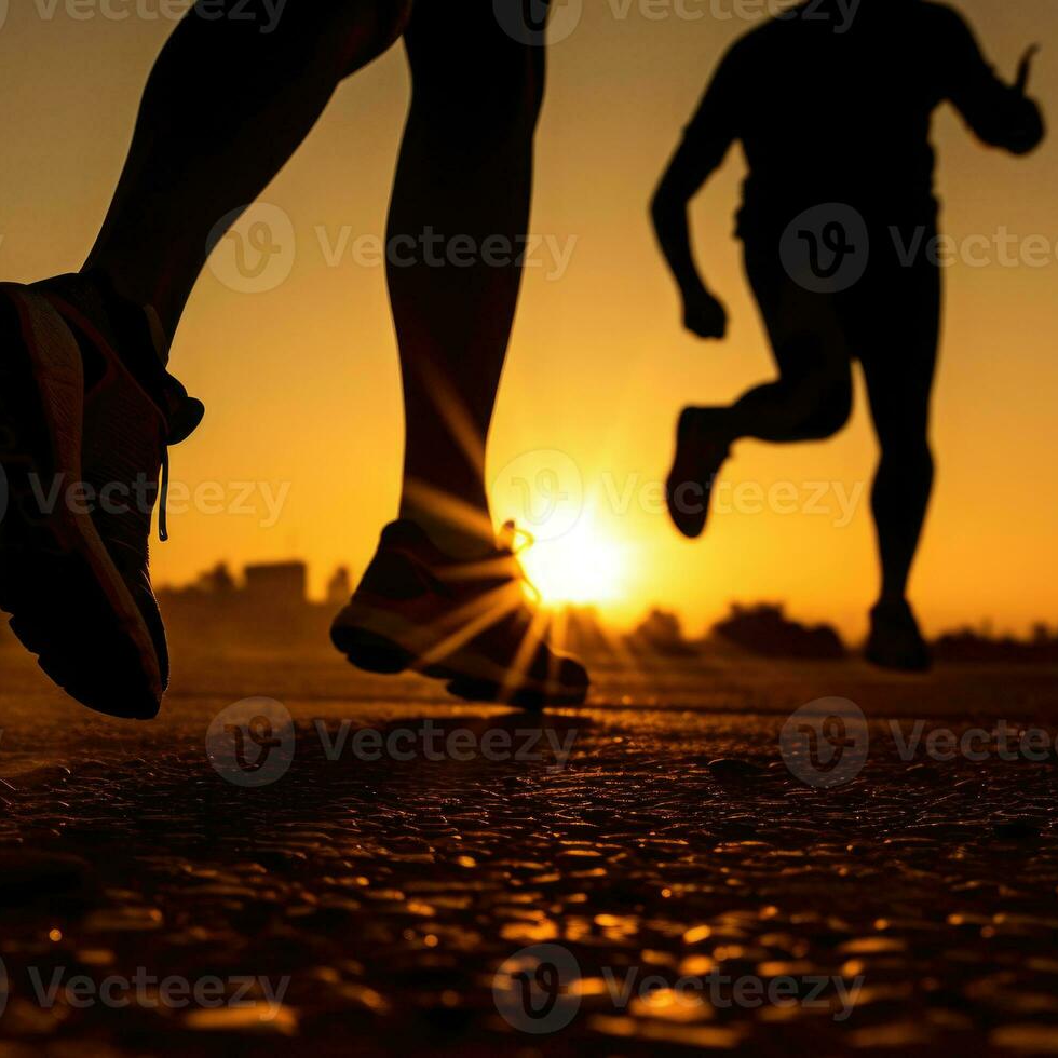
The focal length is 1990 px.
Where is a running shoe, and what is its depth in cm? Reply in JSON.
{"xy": [34, 463], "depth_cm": 127.3}
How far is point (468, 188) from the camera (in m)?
1.58
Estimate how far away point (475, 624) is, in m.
1.57
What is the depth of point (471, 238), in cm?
158.7
